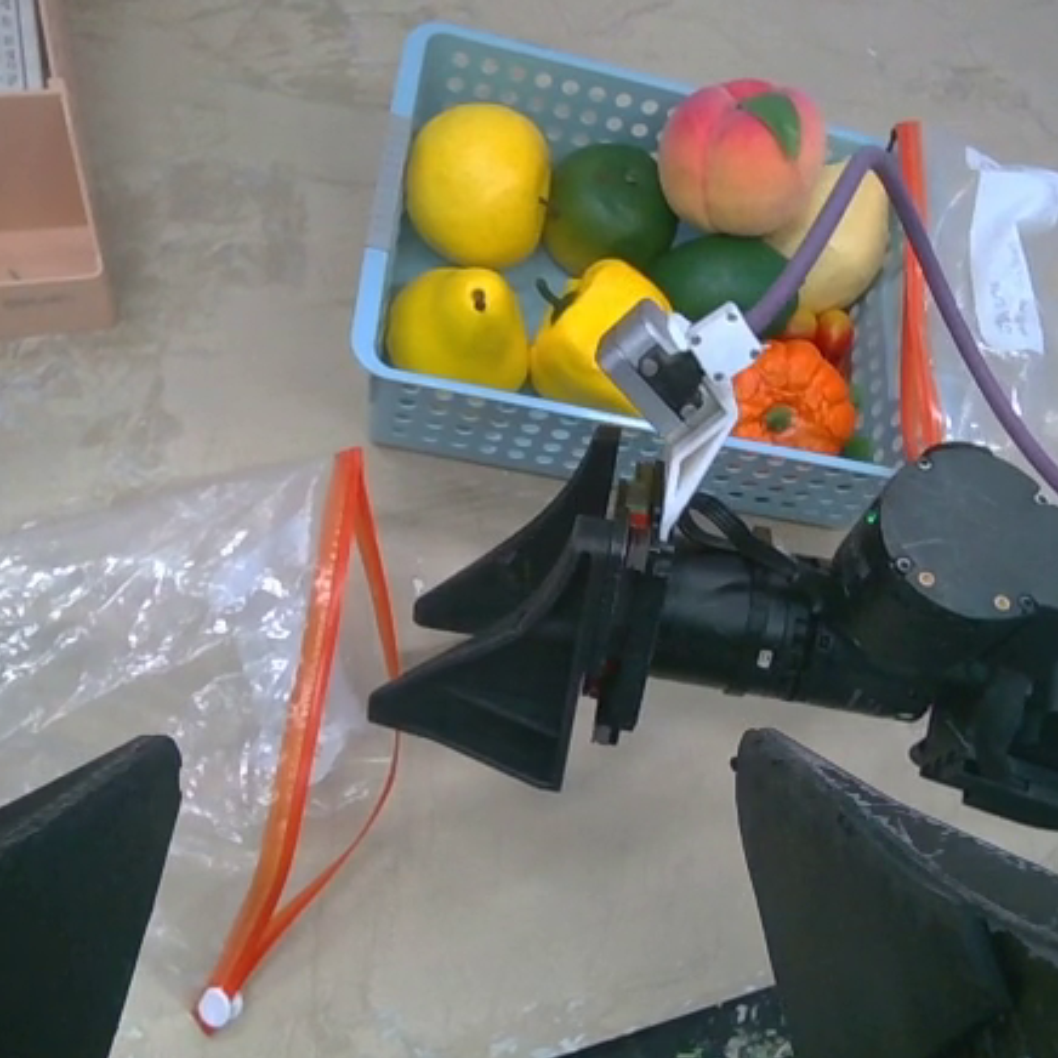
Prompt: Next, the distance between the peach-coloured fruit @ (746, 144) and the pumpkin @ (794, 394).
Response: 12 cm

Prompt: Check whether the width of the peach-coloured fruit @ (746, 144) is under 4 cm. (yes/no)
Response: no

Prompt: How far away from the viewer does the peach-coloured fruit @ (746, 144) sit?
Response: 44 cm

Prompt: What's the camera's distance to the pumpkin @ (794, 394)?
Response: 47 cm

